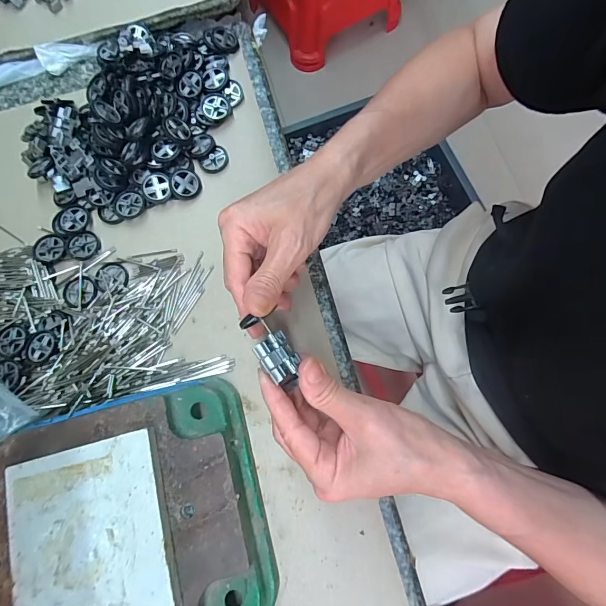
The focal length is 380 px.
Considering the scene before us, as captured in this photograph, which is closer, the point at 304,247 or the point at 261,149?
the point at 304,247

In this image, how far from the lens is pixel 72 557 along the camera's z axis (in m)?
0.227

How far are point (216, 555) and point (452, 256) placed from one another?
0.376 m

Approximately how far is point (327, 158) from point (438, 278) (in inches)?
9.42

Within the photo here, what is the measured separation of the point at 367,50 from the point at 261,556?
1.453 meters

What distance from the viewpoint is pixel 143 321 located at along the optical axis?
1.009 feet

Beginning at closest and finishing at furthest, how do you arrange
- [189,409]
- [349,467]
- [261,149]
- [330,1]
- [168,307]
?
[349,467] → [189,409] → [168,307] → [261,149] → [330,1]

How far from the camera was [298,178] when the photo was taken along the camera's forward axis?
0.798 ft

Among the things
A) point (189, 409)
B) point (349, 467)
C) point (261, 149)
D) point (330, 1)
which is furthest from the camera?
point (330, 1)

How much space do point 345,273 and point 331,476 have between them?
1.065ft

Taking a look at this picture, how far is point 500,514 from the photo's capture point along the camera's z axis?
0.229 metres

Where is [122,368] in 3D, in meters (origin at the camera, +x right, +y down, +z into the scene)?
(-0.141, 0.051, 0.295)

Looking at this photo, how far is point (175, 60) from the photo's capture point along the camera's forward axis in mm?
359

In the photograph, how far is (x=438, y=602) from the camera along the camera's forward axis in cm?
37.7

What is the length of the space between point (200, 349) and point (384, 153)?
210mm

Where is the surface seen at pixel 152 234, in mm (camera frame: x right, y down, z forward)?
(-133, -61, 337)

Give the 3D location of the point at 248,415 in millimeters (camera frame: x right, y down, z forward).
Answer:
(-42, 87, 294)

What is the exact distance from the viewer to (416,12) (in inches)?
48.86

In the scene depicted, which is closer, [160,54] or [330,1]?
[160,54]

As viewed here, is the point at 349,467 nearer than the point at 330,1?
Yes

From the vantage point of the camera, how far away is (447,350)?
0.407 m

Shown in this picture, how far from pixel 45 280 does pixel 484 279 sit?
1.290ft

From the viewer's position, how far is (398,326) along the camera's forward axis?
489 millimetres
